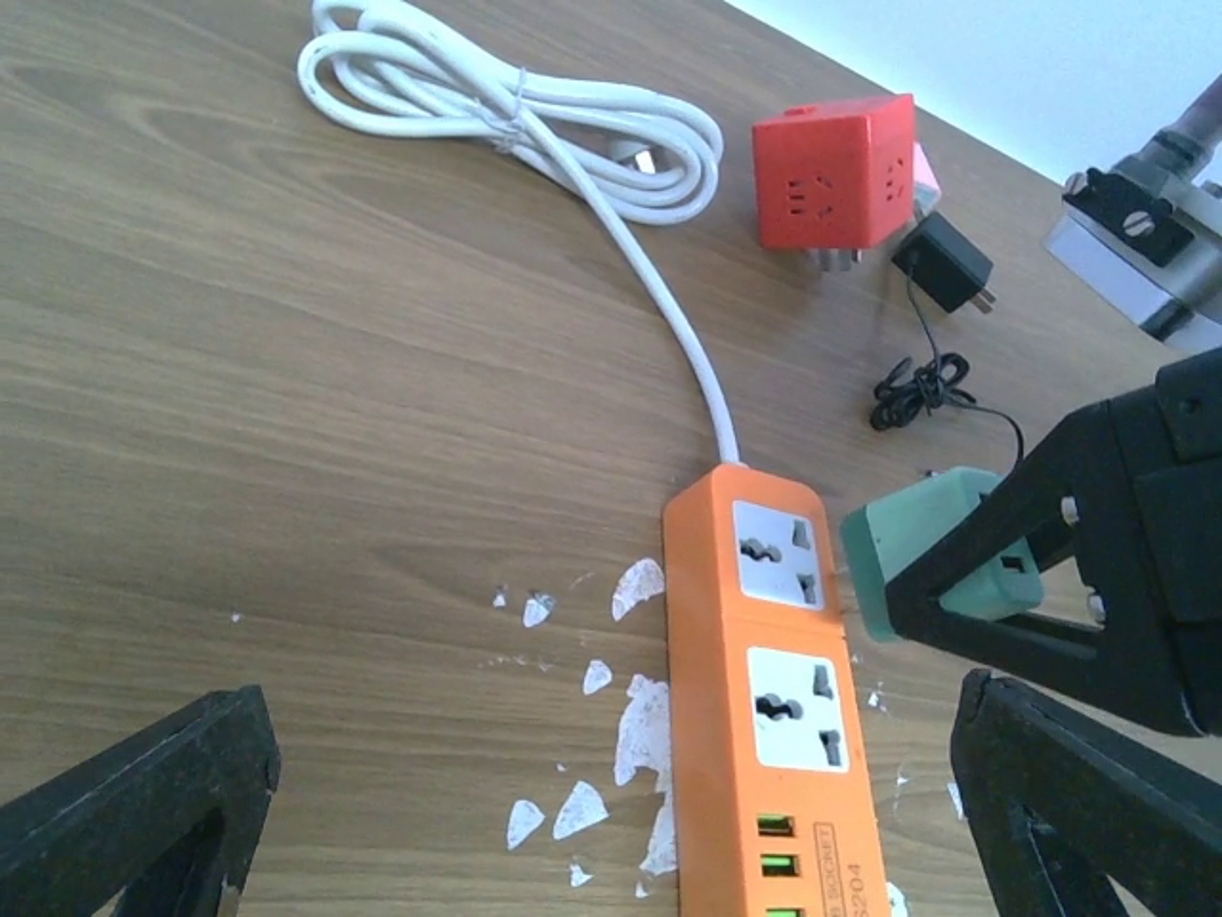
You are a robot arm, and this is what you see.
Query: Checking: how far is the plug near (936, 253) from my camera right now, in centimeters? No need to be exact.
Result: 42 cm
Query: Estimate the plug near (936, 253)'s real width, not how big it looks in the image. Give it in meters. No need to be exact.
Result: 0.04 m
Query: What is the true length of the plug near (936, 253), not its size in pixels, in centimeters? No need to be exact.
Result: 6 cm
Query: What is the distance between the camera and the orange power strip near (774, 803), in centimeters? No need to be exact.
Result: 20 cm
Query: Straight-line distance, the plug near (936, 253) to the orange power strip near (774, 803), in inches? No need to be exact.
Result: 13 in
